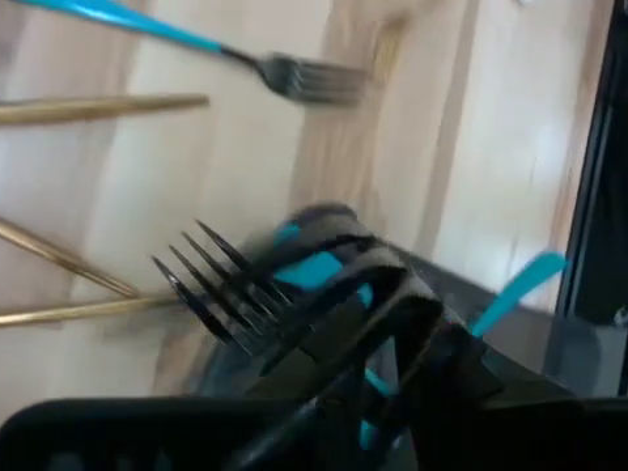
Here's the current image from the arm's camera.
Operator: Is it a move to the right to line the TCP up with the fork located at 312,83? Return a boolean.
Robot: False
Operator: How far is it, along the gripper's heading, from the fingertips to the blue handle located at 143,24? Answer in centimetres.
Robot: About 12.4 cm.
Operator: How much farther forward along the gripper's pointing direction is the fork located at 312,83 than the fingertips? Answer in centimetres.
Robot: About 15.5 cm.
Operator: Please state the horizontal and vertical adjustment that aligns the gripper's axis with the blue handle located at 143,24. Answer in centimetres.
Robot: Left 10.4 cm; up 8.3 cm.
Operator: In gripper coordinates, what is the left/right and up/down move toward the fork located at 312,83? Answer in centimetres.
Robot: Left 2.7 cm; up 5.7 cm.
